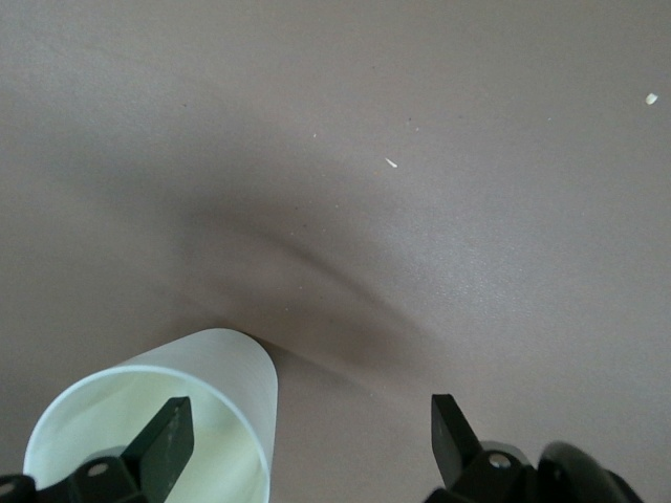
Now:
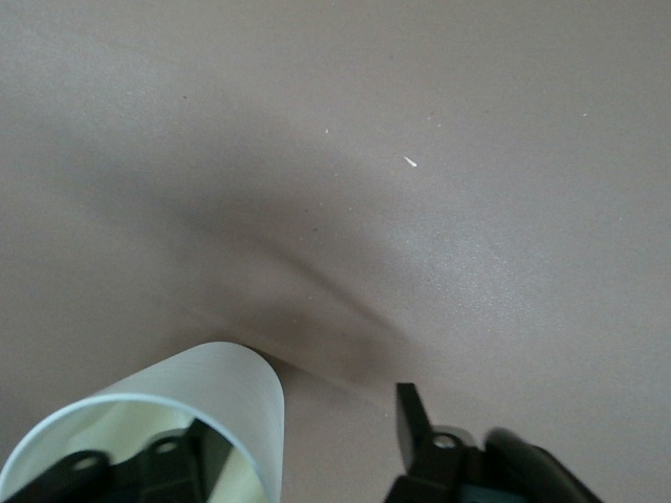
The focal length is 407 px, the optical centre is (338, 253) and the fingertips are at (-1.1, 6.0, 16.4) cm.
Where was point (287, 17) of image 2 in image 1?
[278, 32]
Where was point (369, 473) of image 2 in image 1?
[358, 448]
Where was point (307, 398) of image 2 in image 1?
[299, 380]
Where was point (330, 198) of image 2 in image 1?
[318, 197]
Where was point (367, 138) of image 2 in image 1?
[351, 142]
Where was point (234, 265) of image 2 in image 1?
[231, 258]
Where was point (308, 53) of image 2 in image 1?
[297, 65]
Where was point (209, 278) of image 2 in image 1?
[208, 270]
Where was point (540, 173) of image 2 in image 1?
[510, 172]
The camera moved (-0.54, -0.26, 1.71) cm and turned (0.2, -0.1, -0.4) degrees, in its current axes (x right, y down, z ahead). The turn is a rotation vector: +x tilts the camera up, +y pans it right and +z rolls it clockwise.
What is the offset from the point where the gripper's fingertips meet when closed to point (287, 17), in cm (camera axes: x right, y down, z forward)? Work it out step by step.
Same point in image 1: (278, 32)
Lens distortion: small
Corrected for the turn = (278, 32) rotated by (-0.2, 0.1, 0.4) degrees = (280, 33)
Disparity in y = 33 - 17 = 16 px
Pixels from centre = 33 - 253 = -220 px
Depth = (focal length * move down - pixels from centre * move ahead) / disparity = (407 * (-0.26) - (-220) * 1.71) / 16 = (-105.82 - (-376.2)) / 16 = 270.38 / 16 = 16.9 cm
Right of the camera = (x - centre x) * depth / focal length = (287 - 338) * 16.9 / 407 = -2.1 cm
Down from the camera = (y - centre y) * depth / focal length = (17 - 253) * 16.9 / 407 = -9.8 cm
Offset = (right, down, depth) - fingertips = (-2.1, -9.8, 16.9) - (-1.1, 6.0, 16.4) = (-1.0, -15.8, 0.5) cm
Is that point where the fingertips would close? no
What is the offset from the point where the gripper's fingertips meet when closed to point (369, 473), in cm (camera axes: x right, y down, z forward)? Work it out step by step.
Same point in image 1: (358, 448)
Lens distortion: small
Corrected for the turn = (358, 448) rotated by (-0.2, 0.1, 0.4) degrees = (357, 450)
Disparity in y = 450 - 473 = -23 px
Pixels from centre = 450 - 253 = 197 px
Depth = (focal length * move down - pixels from centre * move ahead) / disparity = (407 * (-0.26) - 197 * 1.71) / (-23) = (-105.82 - 336.87) / (-23) = -442.69 / (-23) = 19.2 cm
Right of the camera = (x - centre x) * depth / focal length = (369 - 338) * 19.2 / 407 = 1.5 cm
Down from the camera = (y - centre y) * depth / focal length = (473 - 253) * 19.2 / 407 = 10.4 cm
Offset = (right, down, depth) - fingertips = (1.5, 10.4, 19.2) - (-1.1, 6.0, 16.4) = (2.6, 4.4, 2.8) cm
Is that point where the fingertips would close? no
